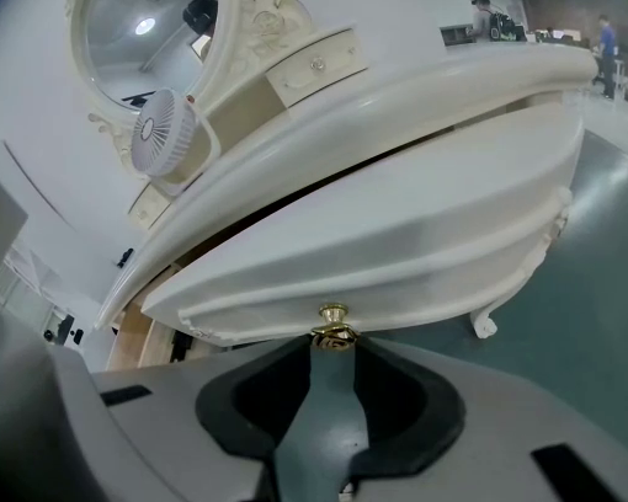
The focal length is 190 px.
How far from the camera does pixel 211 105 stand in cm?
28.5

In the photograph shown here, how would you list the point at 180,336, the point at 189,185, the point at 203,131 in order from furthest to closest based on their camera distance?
the point at 189,185, the point at 203,131, the point at 180,336

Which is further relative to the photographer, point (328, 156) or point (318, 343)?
point (318, 343)

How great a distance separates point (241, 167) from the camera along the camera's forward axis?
9.1cm

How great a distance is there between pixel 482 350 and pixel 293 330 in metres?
0.735

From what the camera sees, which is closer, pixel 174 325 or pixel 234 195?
pixel 234 195

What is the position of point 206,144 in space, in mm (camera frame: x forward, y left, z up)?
(267, 182, 175)

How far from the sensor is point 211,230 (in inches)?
5.10

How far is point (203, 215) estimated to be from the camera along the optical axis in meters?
0.113

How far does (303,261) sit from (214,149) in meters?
0.301

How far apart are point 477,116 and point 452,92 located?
2.7cm

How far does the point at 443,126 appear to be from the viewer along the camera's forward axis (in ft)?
0.226

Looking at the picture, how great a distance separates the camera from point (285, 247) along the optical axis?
0.322 feet

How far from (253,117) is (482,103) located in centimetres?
39.4

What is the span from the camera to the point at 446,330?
0.559 metres

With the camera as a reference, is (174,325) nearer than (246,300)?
No

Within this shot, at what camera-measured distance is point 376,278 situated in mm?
98

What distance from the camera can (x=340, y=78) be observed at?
249mm

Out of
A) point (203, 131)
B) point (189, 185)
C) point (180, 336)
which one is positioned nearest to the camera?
point (180, 336)

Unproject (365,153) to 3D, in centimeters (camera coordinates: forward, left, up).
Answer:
(8.2, -2.4, 4.8)

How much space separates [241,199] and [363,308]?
0.100 metres

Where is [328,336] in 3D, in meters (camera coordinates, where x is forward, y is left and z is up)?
(0.108, -0.008, -0.053)

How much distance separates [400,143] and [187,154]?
0.327 m
